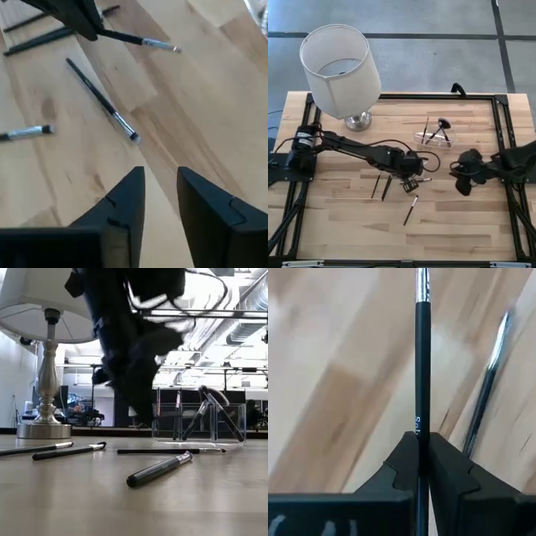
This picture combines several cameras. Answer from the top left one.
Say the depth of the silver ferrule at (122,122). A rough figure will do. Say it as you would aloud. Twenty-three centimetres
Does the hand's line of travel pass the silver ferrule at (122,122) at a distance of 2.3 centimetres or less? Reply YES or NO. NO
